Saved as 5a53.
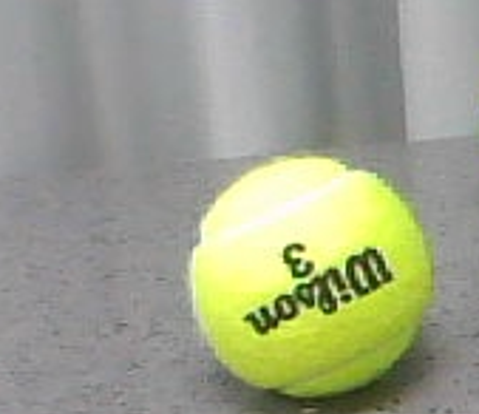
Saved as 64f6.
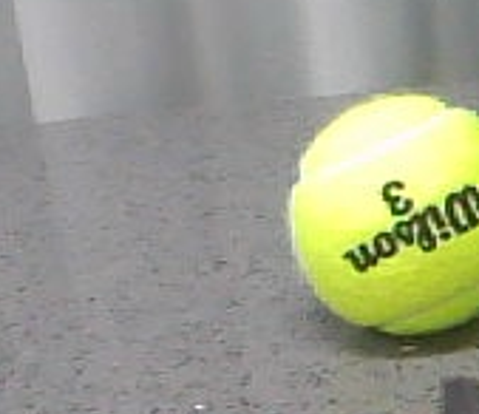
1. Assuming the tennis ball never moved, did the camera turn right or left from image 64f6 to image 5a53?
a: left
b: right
b
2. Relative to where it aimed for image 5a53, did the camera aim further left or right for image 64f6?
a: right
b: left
b
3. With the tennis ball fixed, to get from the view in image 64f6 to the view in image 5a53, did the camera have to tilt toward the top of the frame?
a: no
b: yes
b
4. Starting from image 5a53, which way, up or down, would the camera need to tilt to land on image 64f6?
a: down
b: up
a
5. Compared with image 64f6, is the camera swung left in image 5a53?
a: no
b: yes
a
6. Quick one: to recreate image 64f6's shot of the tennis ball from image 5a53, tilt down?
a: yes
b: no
a
